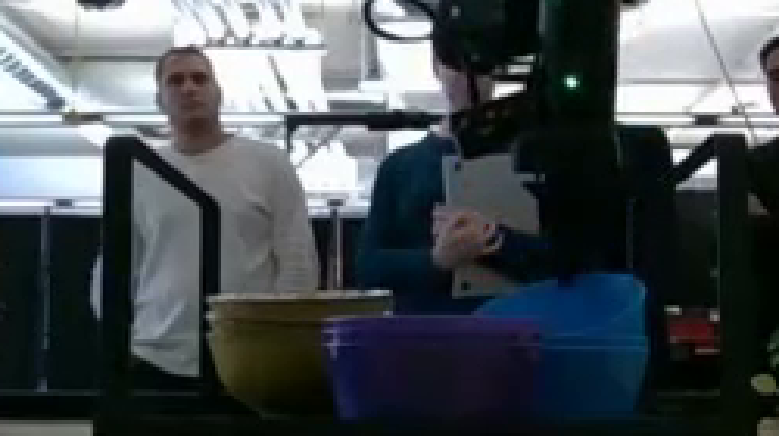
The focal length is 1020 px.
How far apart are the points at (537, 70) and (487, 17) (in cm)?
6.1
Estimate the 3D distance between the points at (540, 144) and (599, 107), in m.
0.085
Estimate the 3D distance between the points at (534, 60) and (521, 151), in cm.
10.3
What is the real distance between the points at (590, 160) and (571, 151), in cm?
1.2
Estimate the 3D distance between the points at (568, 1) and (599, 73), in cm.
5.1
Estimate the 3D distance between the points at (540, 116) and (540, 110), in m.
0.004
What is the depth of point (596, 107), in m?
0.674
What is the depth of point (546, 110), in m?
0.679
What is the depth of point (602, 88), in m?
0.676
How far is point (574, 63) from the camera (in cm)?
67.0
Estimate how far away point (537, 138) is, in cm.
61.3
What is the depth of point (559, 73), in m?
0.673
